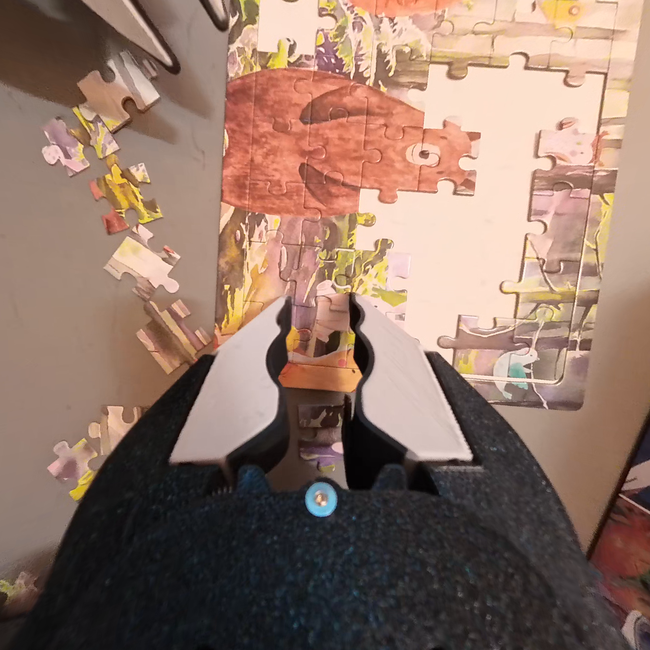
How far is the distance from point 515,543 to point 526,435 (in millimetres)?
143

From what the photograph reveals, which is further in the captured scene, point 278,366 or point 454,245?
point 454,245

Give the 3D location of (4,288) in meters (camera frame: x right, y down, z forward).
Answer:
(-0.189, -0.021, 0.161)

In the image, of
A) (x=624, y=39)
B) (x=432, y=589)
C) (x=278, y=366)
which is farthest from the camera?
(x=624, y=39)

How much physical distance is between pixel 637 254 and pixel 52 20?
0.348m

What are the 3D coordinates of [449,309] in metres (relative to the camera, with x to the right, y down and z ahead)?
(0.072, -0.009, 0.157)

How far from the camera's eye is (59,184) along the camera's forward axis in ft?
0.512

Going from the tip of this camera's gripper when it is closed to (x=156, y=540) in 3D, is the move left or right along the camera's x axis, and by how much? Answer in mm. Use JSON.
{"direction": "left", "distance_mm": 28}

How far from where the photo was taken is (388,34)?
147 millimetres

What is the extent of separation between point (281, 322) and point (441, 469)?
0.077m

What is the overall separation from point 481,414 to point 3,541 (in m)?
0.287

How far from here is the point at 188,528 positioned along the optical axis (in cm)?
4.7

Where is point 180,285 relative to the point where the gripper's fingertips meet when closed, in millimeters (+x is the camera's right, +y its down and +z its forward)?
(-84, -8, 7)

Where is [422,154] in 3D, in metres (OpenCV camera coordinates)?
(0.054, -0.094, 0.151)

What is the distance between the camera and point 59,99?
0.153 meters

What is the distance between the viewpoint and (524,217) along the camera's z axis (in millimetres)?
153

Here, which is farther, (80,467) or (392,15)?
(80,467)

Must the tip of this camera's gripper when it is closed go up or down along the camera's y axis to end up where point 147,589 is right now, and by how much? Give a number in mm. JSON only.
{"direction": "down", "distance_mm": 55}

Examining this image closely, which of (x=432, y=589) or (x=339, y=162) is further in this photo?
(x=339, y=162)

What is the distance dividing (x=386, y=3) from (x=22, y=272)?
0.253m

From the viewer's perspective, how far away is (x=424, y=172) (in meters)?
0.151

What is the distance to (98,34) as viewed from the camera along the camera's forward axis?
0.150 metres

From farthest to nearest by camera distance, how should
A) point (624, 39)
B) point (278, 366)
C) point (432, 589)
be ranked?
point (624, 39)
point (278, 366)
point (432, 589)

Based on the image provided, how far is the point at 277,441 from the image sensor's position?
0.072m

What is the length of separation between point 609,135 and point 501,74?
0.067m

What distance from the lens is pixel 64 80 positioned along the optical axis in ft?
0.498

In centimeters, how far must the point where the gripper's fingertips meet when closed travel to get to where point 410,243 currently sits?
5.9
